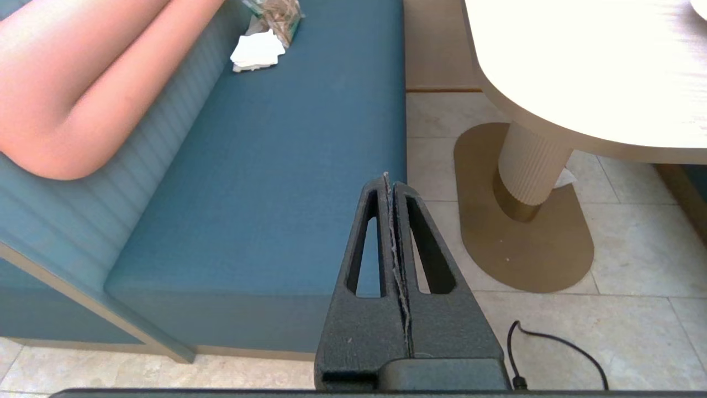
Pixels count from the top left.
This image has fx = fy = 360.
Q: Now find how far the spot at pixel <259, 52> is from the spot at pixel <634, 32>. Answer in inches. Roughly is fine. Number only.
A: 35
Q: From this vantage point, how far off is the spot at pixel <634, 32>? Answer in inches. Roughly is fine. Number only.
A: 18
Q: Distance between the spot at pixel <327, 225> and the spot at pixel <542, 313> please
Answer in inches. Roughly is fine. Number only.
A: 30
Q: Depth to the spot at pixel <686, 204>, please. Answer in inches. Roughly is fine. Number only.
A: 48
Q: Say the depth of the spot at pixel <542, 313>. Answer in inches. Roughly is fine. Number only.
A: 42
Q: So how far away from us is the spot at pixel <327, 225> in this picture? Answer in inches. Roughly is fine. Number only.
A: 26
Q: Who's farther from the camera here, the spot at pixel <259, 52> or the spot at pixel <185, 266>?
A: spot at pixel <259, 52>
Q: Tell me how far into the scene the spot at pixel <122, 66> sits, measured from the camera. Answer in inches. Roughly is fine. Number only.
A: 24
